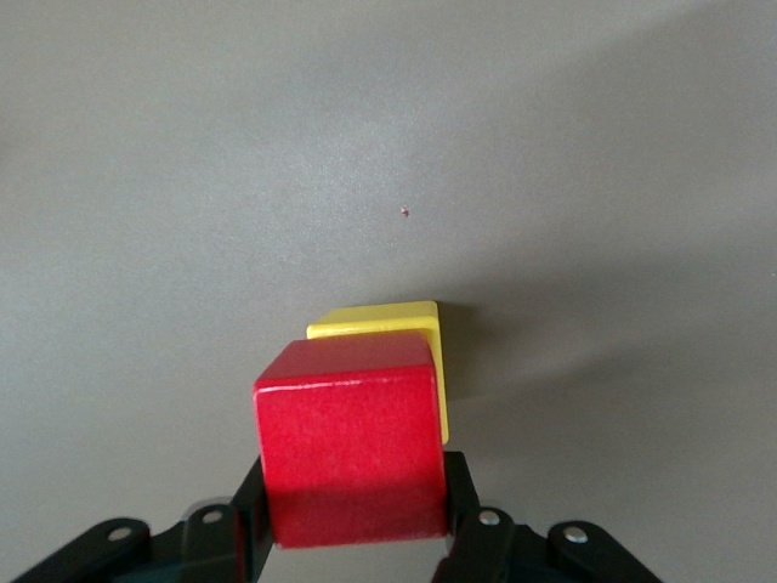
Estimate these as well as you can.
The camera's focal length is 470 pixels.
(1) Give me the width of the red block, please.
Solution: 4.9 cm.
